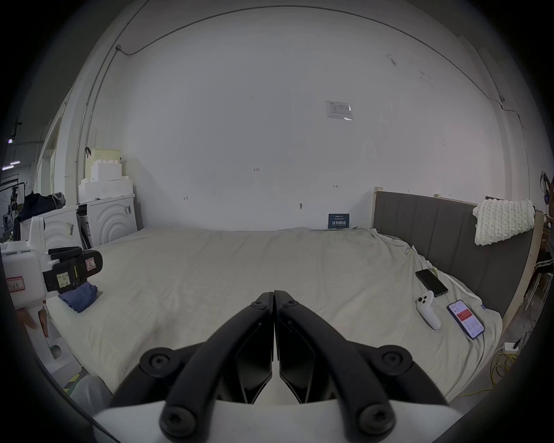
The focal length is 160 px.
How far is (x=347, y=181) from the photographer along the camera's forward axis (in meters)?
1.19

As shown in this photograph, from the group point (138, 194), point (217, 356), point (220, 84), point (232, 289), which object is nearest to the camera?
point (217, 356)

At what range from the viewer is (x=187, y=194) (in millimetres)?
1273

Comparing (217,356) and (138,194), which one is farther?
(138,194)

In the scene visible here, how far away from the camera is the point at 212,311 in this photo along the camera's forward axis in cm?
39.4

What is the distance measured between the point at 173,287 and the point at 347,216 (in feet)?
4.07

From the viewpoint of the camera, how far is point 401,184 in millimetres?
1158

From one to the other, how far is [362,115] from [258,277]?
4.657 ft

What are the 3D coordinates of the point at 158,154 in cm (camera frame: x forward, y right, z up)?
(120.5, -112.1, 63.9)

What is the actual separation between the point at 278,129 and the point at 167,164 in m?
1.03

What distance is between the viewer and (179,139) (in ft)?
3.85

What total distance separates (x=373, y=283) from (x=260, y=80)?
1.57 metres

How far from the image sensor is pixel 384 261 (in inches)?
23.61

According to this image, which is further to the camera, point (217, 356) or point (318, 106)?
point (318, 106)

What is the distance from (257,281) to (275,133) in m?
1.07

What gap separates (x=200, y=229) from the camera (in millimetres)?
1241

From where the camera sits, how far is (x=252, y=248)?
0.85m

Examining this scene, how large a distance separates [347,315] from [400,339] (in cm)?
16.3

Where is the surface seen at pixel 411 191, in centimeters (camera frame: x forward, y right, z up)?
(116.2, 122.5, 28.1)

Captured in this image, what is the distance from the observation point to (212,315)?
37.7 centimetres

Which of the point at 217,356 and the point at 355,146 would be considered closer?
the point at 217,356

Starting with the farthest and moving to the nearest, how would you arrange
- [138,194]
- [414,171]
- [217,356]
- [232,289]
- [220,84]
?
[138,194]
[414,171]
[220,84]
[232,289]
[217,356]

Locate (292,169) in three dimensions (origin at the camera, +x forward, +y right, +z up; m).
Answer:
(1.196, 0.112, 0.397)
